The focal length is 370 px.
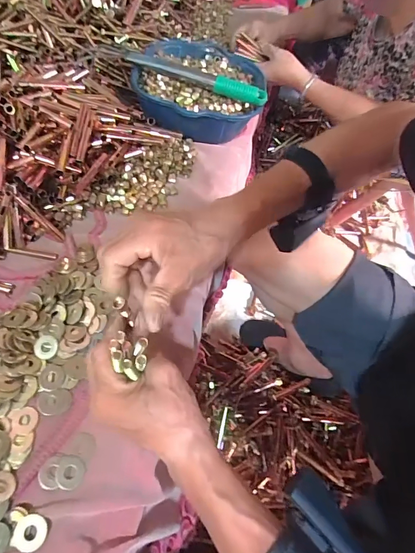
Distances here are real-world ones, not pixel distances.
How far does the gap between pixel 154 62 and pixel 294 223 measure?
14.75 inches

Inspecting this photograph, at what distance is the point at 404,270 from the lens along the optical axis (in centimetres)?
114.0

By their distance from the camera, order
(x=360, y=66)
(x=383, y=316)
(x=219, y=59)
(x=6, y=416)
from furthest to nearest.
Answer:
(x=360, y=66) → (x=219, y=59) → (x=383, y=316) → (x=6, y=416)

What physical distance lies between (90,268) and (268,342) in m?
0.51

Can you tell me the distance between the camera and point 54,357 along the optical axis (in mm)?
395

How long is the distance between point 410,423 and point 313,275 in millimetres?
201

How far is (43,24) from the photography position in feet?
2.09

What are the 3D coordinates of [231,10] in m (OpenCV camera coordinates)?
(0.069, -0.778, 1.000)

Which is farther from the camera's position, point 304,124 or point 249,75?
point 304,124

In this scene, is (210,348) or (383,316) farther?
(210,348)

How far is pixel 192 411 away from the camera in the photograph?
0.34 metres

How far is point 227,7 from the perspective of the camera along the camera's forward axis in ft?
3.28

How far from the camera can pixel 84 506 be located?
1.094ft

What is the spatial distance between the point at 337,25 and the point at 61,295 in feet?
3.13

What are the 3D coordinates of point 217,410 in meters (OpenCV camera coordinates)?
(0.014, 0.233, 0.699)

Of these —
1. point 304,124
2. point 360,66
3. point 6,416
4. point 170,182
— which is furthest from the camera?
point 304,124

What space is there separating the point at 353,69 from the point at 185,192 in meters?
0.58

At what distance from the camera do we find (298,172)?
37.4 centimetres

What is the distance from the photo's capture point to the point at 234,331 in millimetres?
968

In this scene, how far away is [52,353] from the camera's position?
0.40m

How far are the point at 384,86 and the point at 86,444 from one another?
0.83 m

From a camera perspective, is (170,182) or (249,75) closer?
(170,182)

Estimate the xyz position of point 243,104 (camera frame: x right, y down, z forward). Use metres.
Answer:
(0.060, -0.290, 0.596)
